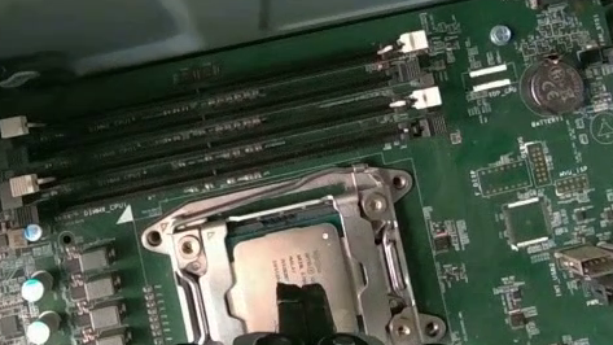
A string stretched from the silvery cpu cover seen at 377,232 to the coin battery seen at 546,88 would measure 8 cm.
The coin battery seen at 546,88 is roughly 2 cm across.
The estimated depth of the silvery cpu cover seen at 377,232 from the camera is 19 cm.
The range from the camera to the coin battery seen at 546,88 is 19 cm.
